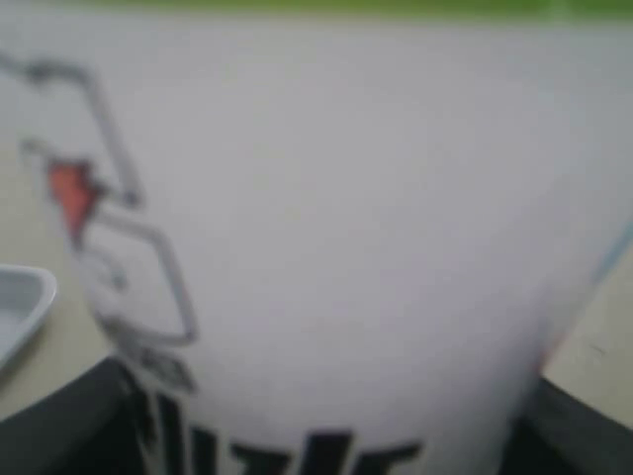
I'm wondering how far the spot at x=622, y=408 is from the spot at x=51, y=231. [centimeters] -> Straight line: 29.4 cm.
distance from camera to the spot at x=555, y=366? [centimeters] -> Approximately 16.4 cm.
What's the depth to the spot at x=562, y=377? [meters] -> About 0.161 m.
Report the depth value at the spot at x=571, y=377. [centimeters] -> The spot at x=571, y=377 sits about 16.0 cm away.
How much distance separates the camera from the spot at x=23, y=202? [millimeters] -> The spot at x=23, y=202 sits about 331 mm away.
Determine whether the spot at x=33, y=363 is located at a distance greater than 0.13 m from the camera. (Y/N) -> Y
